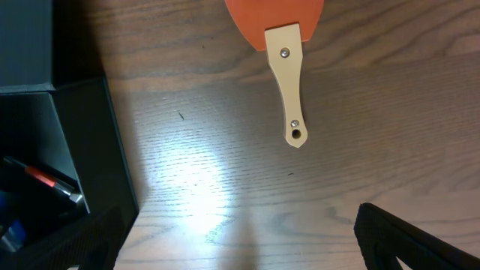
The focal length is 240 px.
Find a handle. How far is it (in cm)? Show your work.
Position in the image: (282, 37)
Edge pixels: (281, 27), (298, 147)
Size in pixels = sqrt((298 - 281)^2 + (147 - 27)^2) = 121 px
True size: about 12.7 cm
Depth = focal length * true size / size in pixels = 240 * 12.7 / 121 = 25.2 cm
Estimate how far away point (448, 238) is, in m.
0.347
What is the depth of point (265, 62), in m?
0.257
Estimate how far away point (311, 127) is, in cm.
28.4
